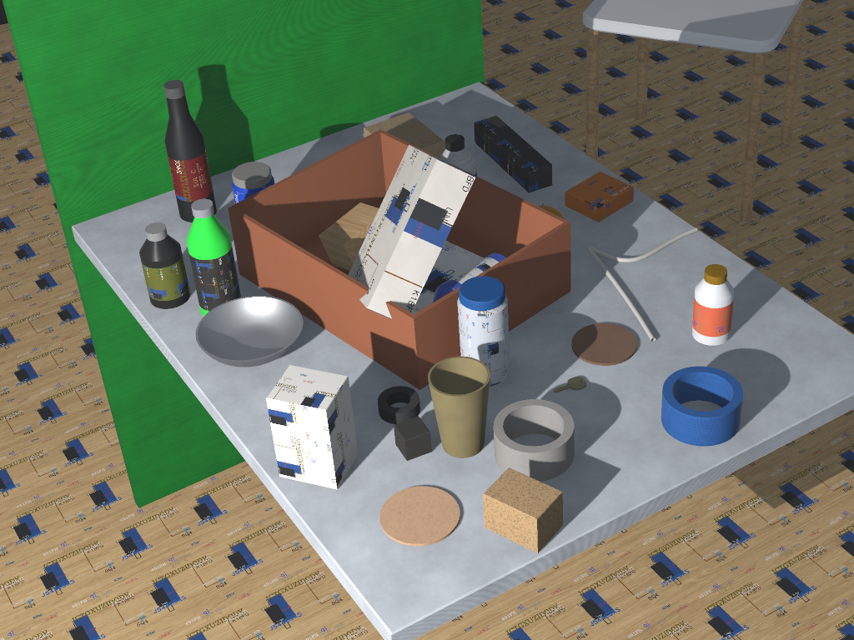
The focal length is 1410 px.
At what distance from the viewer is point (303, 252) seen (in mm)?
1947

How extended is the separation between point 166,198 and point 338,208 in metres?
0.31

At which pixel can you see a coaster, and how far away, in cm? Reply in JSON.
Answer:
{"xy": [419, 516], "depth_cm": 168.9}

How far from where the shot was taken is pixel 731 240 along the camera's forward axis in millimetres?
3216

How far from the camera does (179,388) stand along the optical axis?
255.1cm

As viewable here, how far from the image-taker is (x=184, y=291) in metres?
2.07

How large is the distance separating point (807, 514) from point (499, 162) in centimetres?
85.2

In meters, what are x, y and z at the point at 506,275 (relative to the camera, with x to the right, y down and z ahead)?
(0.108, -0.061, 1.912)

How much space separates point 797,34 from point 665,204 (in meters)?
0.52

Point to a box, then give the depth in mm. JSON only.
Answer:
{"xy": [513, 154], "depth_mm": 2275}

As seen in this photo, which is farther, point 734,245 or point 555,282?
point 734,245

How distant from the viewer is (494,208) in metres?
2.07

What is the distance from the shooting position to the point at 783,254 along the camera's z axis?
10.363 feet

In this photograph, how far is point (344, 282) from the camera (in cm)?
189.9

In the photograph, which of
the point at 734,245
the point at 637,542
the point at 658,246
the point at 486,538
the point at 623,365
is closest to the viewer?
the point at 486,538

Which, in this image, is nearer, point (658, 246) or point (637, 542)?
point (658, 246)

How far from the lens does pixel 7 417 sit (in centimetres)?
287.7

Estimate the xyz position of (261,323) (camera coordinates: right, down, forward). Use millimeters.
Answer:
(-237, 5, 2009)

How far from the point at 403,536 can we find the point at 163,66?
3.068 feet
